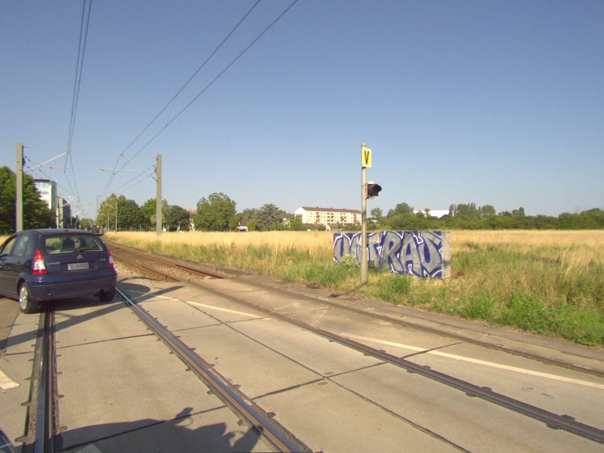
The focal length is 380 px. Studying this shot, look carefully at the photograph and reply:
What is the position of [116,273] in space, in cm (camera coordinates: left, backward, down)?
(315, -620, 78)

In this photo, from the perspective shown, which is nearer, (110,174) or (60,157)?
(60,157)

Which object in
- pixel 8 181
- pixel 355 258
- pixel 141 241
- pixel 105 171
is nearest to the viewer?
pixel 355 258

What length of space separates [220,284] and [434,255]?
5588 millimetres

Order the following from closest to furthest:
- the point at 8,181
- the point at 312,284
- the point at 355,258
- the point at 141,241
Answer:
1. the point at 312,284
2. the point at 355,258
3. the point at 141,241
4. the point at 8,181

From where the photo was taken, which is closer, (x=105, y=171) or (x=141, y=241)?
(x=105, y=171)

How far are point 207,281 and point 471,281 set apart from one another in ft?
22.4

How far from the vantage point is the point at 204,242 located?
17.7m

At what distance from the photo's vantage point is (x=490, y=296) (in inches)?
288

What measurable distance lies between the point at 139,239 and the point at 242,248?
2431cm

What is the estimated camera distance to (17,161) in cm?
2367

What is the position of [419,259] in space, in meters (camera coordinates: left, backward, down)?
(-2.95, -9.77, 0.82)

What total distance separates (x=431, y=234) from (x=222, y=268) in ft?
27.1

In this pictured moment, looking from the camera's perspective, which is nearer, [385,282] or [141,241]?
[385,282]

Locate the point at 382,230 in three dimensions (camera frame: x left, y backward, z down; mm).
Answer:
(-2262, -10823, 120)

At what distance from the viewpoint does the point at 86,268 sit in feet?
19.0

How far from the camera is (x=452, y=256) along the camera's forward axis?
30.8ft

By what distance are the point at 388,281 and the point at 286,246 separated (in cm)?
535

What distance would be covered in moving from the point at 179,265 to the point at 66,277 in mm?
12490

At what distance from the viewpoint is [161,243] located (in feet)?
79.1

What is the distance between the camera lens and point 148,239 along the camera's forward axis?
1263 inches

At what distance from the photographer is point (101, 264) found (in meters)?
6.07

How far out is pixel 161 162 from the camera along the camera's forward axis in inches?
1134
